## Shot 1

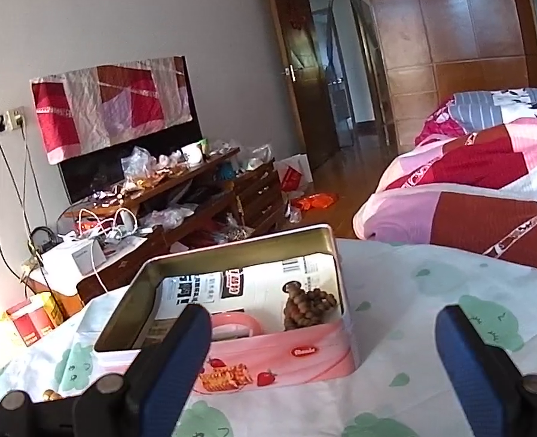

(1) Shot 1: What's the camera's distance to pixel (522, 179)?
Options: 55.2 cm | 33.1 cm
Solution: 55.2 cm
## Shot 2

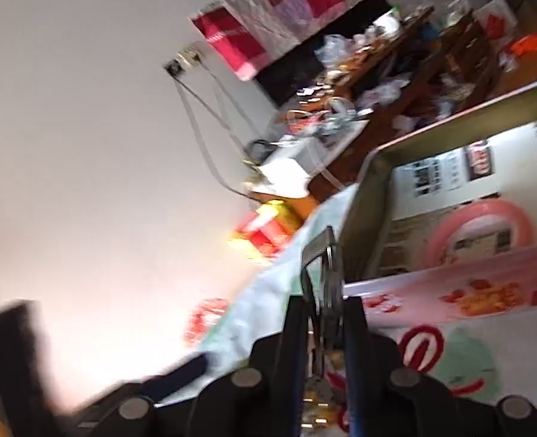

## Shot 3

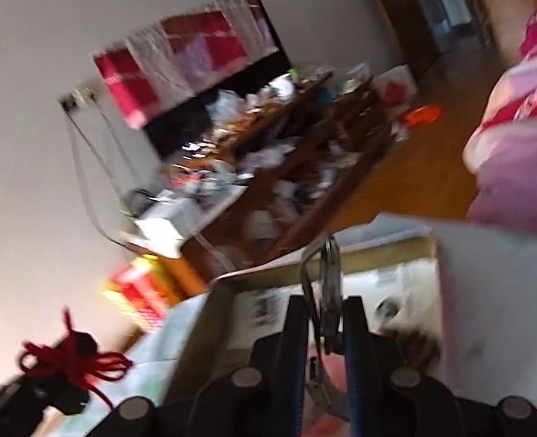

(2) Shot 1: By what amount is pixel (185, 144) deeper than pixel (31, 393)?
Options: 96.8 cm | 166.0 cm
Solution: 166.0 cm
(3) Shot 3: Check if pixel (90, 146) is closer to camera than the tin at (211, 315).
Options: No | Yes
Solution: No
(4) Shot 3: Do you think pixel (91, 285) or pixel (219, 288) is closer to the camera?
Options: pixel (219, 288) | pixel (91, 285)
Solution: pixel (219, 288)
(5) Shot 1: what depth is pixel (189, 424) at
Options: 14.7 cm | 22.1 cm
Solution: 22.1 cm
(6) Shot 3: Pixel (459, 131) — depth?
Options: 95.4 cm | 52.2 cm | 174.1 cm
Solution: 174.1 cm
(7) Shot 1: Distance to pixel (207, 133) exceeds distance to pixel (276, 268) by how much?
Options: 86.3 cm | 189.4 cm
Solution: 189.4 cm
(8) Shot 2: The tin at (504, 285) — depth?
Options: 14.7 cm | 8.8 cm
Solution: 14.7 cm
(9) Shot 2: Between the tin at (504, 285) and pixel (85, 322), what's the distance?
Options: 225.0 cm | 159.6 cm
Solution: 159.6 cm
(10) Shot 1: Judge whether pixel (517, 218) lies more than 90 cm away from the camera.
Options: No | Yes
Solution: No
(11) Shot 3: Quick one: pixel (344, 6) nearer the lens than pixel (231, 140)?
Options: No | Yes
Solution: No
